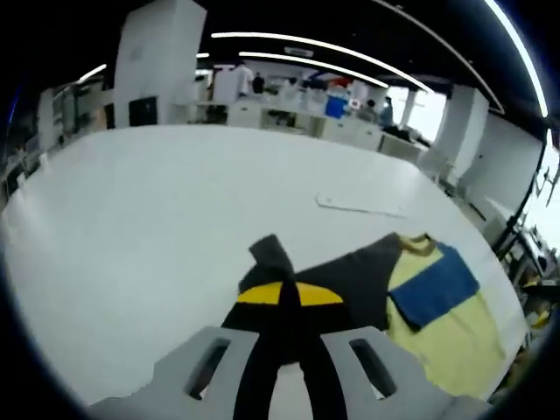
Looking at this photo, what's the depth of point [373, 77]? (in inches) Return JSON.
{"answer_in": 184.5}
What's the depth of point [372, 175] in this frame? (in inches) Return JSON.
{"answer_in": 24.8}
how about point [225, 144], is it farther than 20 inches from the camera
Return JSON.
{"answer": true}
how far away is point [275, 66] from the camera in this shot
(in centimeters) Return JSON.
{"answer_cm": 476.1}
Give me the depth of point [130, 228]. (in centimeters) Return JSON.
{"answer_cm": 26.5}
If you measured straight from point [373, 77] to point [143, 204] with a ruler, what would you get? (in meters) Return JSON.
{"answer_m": 6.975}
